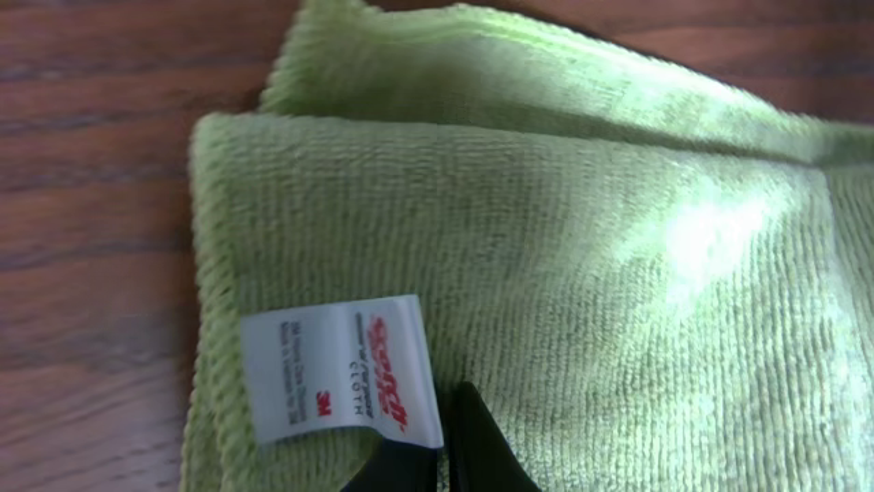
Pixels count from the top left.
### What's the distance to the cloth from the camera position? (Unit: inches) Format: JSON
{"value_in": 3.8}

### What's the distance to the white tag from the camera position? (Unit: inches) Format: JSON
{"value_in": 3.4}

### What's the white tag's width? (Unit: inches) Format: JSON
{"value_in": 1.0}

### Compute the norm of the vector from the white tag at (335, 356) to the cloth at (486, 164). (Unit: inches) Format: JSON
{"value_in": 2.0}

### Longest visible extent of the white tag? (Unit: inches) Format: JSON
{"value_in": 1.4}

